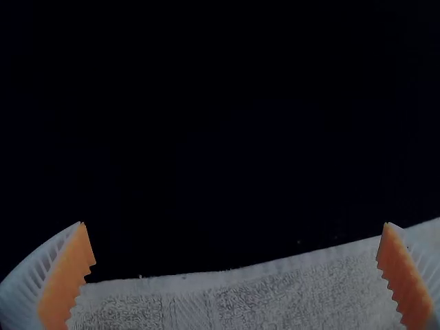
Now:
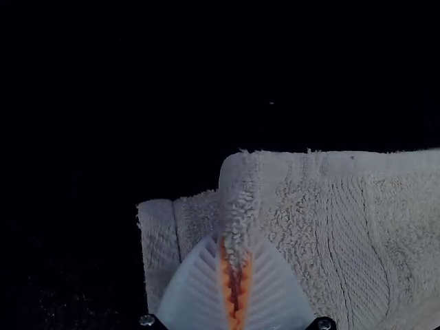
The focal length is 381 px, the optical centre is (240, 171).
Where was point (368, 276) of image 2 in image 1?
out of view
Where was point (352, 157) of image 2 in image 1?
moved
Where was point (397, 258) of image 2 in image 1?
out of view
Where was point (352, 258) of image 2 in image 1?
out of view
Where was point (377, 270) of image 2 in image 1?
out of view
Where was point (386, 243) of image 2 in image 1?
out of view
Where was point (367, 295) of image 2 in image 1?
out of view
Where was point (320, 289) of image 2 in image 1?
out of view
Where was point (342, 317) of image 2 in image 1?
out of view
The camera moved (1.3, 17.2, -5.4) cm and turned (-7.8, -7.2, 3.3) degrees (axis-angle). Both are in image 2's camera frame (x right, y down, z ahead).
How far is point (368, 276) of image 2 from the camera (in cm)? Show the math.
Same point in image 1: out of view, so can't triangulate
Depth by eye ≈ 15.7 cm
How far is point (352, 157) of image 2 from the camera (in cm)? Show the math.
Same point in image 1: it moved, so can't triangulate
Depth by eye ≈ 17.3 cm
